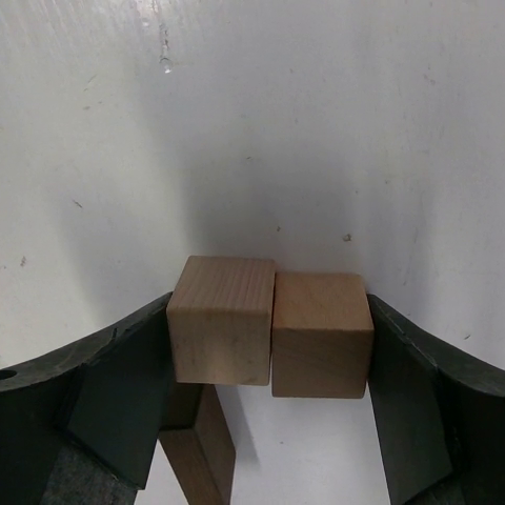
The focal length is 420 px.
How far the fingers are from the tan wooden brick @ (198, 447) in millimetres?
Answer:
58mm
